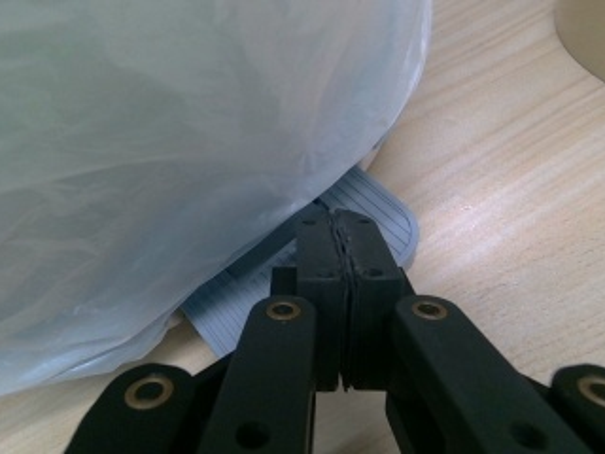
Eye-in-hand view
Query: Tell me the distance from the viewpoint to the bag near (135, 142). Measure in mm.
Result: 54 mm.
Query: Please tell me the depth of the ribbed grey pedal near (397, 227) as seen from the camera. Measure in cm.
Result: 11.8 cm.
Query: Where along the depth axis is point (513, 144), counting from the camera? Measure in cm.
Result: 13.7 cm.
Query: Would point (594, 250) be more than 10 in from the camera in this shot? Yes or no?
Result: No.
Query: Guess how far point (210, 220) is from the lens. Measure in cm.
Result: 8.7 cm.
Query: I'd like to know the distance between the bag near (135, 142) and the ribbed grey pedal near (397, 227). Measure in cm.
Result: 8.2 cm.
